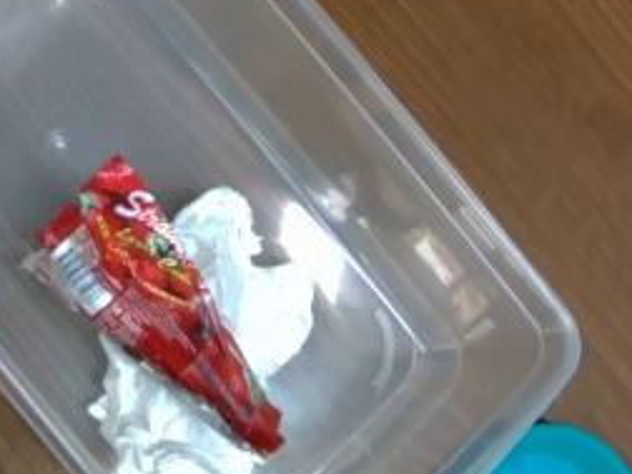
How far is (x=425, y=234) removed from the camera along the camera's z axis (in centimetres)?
38.6

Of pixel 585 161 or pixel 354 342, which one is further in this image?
pixel 585 161

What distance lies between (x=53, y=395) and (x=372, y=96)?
197mm

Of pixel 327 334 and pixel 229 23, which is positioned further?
pixel 327 334

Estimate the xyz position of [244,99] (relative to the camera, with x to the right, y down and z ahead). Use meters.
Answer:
(-0.038, -0.071, 0.425)

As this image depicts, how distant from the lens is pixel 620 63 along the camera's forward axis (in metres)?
0.525

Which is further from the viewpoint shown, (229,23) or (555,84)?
(555,84)

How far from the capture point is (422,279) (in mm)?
421

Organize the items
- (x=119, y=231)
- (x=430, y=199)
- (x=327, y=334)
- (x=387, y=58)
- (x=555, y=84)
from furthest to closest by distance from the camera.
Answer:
(x=555, y=84), (x=387, y=58), (x=327, y=334), (x=430, y=199), (x=119, y=231)

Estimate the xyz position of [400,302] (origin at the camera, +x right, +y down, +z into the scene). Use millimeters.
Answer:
(40, 34, 436)

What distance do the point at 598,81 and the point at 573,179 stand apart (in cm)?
6.3

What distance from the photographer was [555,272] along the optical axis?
1.584ft

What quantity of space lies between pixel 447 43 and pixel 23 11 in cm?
23.6

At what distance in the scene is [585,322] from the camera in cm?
48.3

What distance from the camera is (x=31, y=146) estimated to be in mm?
387

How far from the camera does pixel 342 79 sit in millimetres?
353

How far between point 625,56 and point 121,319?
352mm

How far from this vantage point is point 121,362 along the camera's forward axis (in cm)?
34.9

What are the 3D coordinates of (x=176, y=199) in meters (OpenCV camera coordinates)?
(-0.071, -0.019, 0.409)

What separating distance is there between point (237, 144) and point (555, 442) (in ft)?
0.743

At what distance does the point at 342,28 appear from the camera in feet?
1.529

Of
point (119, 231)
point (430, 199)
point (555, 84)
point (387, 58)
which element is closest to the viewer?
point (119, 231)

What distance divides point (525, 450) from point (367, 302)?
0.369ft
